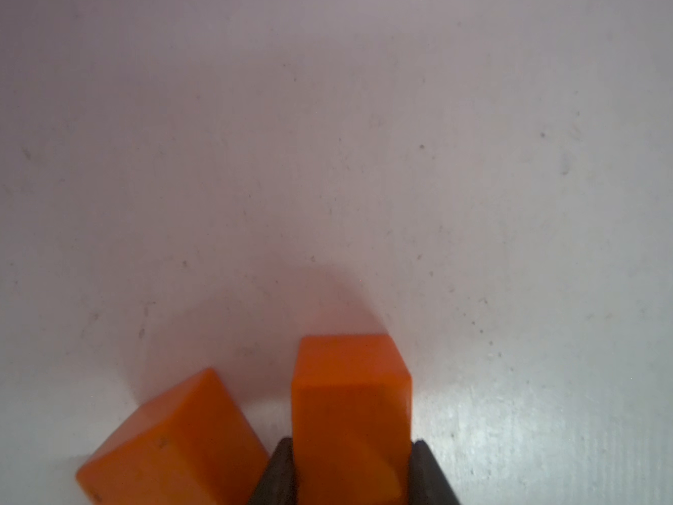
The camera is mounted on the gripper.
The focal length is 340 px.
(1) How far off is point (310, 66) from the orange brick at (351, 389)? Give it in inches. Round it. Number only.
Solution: 3
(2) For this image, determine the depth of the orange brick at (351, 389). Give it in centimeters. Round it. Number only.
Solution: 8
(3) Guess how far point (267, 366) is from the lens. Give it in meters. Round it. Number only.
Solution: 0.11
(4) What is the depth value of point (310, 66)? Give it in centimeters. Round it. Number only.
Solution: 10
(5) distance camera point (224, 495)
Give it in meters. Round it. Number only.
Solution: 0.09
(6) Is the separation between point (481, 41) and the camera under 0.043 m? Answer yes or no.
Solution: No
